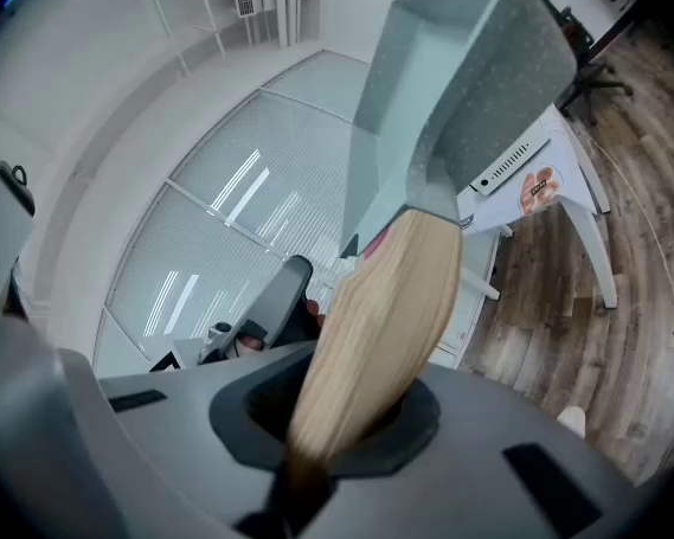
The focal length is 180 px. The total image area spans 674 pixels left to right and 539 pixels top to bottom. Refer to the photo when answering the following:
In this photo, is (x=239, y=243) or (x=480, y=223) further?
(x=239, y=243)

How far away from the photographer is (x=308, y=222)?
3.283ft

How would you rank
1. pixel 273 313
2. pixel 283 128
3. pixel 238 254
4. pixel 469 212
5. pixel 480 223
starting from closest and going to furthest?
pixel 273 313 < pixel 480 223 < pixel 469 212 < pixel 238 254 < pixel 283 128

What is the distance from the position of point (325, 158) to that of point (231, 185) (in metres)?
0.635

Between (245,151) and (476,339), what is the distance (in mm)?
2040

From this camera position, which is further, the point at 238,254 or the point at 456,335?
the point at 456,335

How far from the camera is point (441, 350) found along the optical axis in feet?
3.438

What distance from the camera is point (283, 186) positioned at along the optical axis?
100.6 centimetres

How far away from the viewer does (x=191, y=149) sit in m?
0.950

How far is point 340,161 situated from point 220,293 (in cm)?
109.5

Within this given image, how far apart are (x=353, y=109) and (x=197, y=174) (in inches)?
50.32

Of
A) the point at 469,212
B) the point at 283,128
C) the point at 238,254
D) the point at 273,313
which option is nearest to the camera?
the point at 273,313

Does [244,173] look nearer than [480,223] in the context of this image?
No

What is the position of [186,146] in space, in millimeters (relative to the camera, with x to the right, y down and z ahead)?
(-1159, -928, 945)

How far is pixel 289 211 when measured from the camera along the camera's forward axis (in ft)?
3.264

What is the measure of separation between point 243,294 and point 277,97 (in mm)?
1570

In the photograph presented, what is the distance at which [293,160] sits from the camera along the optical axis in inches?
40.53

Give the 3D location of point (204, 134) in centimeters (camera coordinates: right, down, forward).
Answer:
(-101.8, -101.8, 96.2)

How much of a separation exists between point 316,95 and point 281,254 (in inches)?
53.58

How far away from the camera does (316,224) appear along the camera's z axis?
3.296ft

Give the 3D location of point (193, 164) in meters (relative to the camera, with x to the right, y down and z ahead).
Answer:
(-1.037, -0.746, 0.958)

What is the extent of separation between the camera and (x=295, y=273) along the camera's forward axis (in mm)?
146

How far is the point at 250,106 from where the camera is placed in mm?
1049
